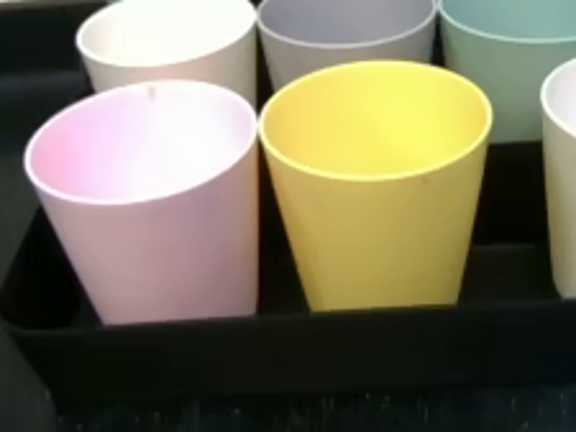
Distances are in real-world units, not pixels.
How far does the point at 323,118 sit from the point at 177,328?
3.80 inches

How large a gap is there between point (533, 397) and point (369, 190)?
10.3cm

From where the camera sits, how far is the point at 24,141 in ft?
1.498

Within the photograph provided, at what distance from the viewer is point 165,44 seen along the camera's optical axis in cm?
37.4

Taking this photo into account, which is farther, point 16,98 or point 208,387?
point 16,98

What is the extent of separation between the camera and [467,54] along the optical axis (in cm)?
33.4

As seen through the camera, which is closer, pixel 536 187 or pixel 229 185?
pixel 229 185

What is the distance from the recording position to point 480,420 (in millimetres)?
290

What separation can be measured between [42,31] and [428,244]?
321 mm

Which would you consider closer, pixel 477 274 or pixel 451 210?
pixel 451 210

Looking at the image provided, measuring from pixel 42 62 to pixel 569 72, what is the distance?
33.1 cm

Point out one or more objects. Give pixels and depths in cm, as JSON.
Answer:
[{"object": "black tray", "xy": [392, 341], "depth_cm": 28.2}]

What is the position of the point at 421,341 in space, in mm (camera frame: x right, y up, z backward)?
(45, -42, -282)

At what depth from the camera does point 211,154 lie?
12.32 inches

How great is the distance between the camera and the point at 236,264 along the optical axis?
11.41 inches

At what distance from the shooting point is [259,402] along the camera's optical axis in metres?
0.304

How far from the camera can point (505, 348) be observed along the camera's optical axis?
28.4cm

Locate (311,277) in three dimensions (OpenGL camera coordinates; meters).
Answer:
(0.009, -0.021, -0.292)
